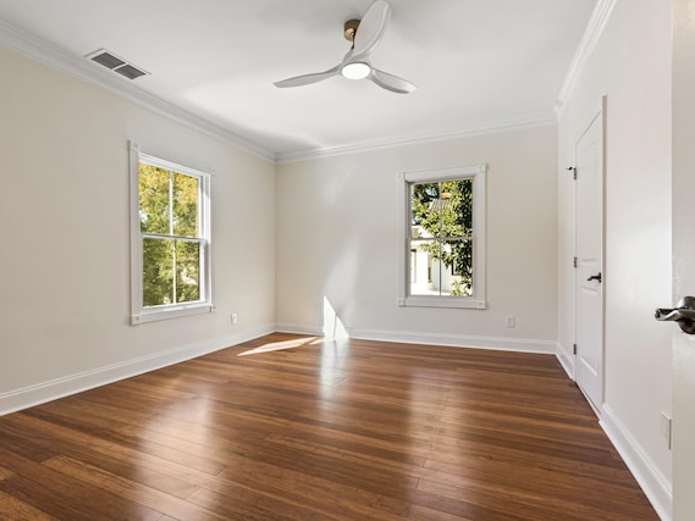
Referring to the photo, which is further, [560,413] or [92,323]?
[92,323]

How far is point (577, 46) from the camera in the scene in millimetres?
2771

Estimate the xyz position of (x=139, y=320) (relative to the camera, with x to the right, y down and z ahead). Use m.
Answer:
(-1.99, 0.57, 3.41)

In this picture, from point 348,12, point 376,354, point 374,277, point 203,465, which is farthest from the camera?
point 374,277

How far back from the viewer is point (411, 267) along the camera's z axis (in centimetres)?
478

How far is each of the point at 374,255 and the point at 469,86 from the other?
232 centimetres

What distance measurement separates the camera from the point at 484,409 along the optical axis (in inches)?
99.8

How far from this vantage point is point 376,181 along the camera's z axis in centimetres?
486

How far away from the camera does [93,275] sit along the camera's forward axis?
304 cm

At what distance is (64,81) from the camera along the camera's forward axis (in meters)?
2.85

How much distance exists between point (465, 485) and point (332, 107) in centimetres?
353

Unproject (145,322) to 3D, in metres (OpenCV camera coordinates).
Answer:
(-1.98, 0.61, 3.49)

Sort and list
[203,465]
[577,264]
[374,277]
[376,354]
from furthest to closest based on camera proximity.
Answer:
[374,277] → [376,354] → [577,264] → [203,465]

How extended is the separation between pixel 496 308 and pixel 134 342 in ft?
12.8

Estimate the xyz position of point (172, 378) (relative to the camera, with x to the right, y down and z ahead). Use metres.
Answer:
(-1.59, 1.08, 3.25)

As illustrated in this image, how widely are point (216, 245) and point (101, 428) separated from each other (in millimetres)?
2471

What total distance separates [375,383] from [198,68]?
3110 millimetres

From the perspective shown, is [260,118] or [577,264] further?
[260,118]

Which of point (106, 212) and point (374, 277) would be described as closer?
point (106, 212)

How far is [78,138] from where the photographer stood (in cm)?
294

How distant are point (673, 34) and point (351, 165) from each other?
4415mm

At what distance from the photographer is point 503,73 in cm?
317

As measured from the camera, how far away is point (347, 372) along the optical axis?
3402mm
